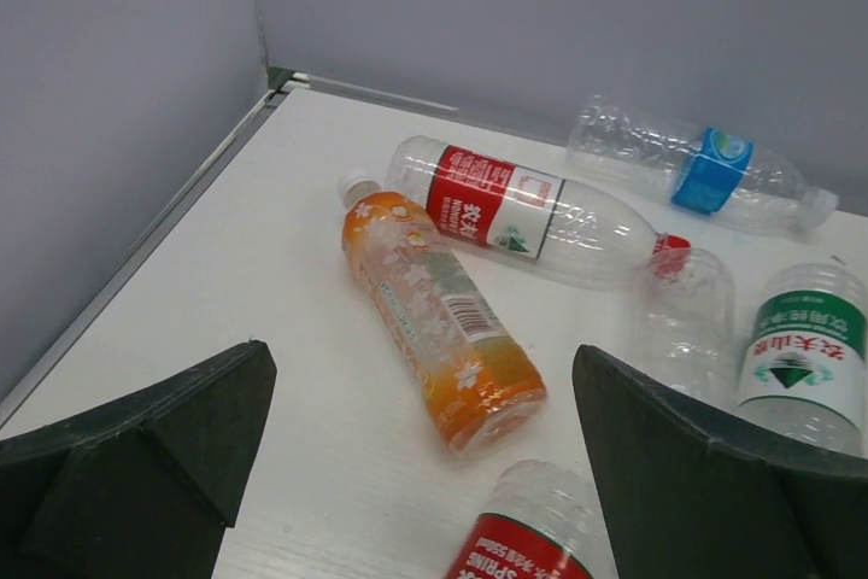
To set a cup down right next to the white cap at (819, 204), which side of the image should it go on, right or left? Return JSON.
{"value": "right"}
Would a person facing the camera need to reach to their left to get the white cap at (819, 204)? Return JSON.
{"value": "yes"}
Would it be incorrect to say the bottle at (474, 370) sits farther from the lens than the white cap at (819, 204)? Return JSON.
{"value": "yes"}
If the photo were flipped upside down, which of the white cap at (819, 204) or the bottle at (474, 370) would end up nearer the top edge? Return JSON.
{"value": "the bottle"}
